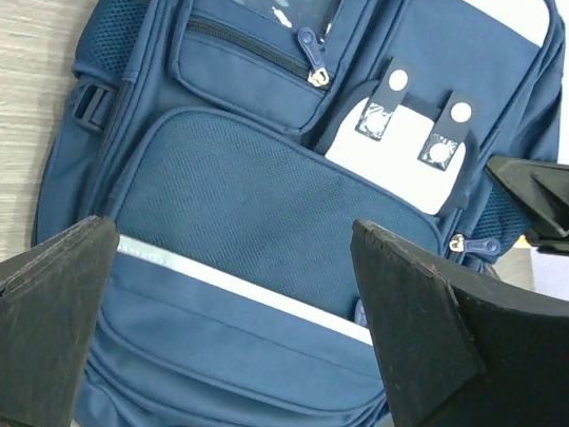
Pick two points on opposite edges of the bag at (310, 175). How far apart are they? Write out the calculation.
Real size ≈ 34.4 cm
Opposite edges: (44, 175), (486, 175)
Apparent size = 486 − 44 = 442 px
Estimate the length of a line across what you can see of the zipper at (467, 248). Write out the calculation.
Real size ≈ 4.4 cm
Opposite edges: (449, 246), (500, 253)
Apparent size = √((500 − 449)² + (253 − 246)²) = 51 px
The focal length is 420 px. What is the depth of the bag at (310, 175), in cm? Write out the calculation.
Distance from the camera = focal length × real size ÷ apparent size = 420 × 34.4 ÷ 442 = 32.7 cm
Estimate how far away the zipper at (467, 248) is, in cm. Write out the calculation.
Distance from the camera = focal length × real size ÷ apparent size = 420 × 4.4 ÷ 51 = 36.2 cm
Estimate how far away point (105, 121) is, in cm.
26.6
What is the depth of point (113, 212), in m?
0.248
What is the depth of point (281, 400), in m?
0.291
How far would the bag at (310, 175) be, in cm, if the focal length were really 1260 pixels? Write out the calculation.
Distance from the camera = focal length × real size ÷ apparent size = 1260 × 34.4 ÷ 442 = 98.1 cm
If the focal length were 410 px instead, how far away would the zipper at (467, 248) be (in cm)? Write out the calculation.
Distance from the camera = focal length × real size ÷ apparent size = 410 × 4.4 ÷ 51 = 35.4 cm
